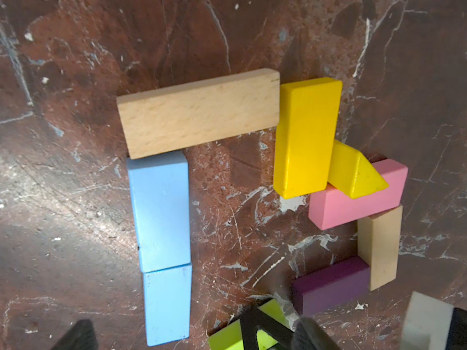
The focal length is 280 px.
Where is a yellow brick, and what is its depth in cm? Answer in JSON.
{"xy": [310, 98], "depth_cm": 13.8}
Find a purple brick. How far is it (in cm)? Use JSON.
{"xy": [332, 286], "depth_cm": 21.3}
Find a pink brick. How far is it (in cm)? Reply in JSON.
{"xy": [334, 210], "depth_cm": 17.6}
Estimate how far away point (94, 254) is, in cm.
16.0
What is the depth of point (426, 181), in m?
0.212
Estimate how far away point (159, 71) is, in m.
0.128
